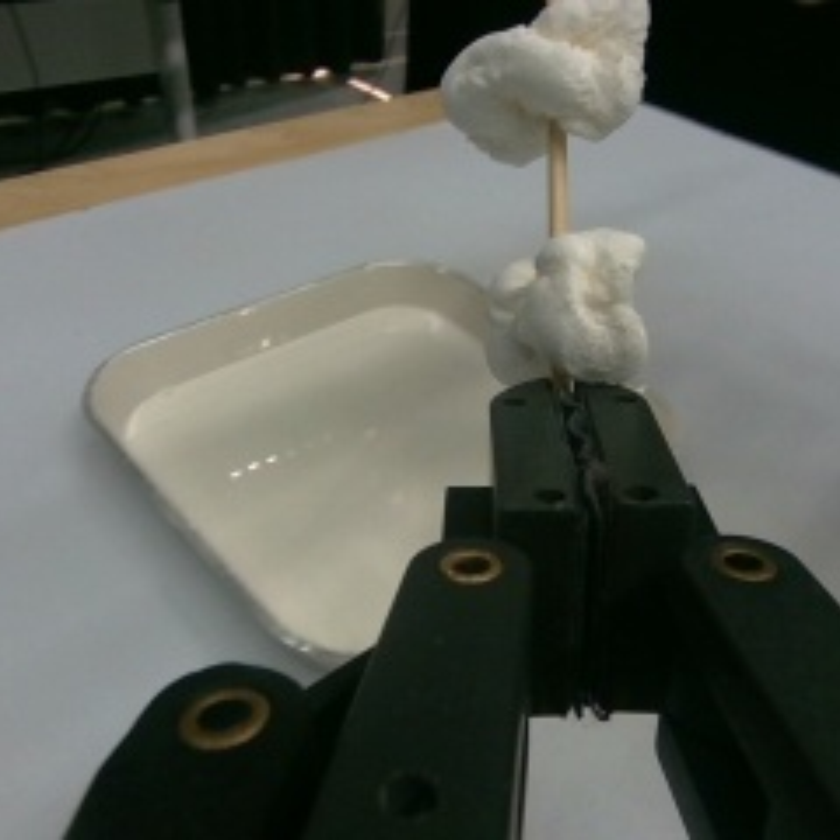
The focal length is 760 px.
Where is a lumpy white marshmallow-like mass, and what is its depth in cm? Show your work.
Position in the image: (544, 71)
Edges: (446, 114), (642, 48)
Size in pixels = √((642 − 446)² + (114 − 48)²) = 207 px
True size ≈ 3.6 cm
Depth = focal length × true size / size in pixels = 760 × 3.6 / 207 = 13.2 cm
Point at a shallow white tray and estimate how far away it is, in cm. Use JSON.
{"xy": [295, 418], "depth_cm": 25.7}
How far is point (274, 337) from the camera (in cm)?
28.3
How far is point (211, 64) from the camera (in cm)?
207.5
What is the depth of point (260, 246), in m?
0.346
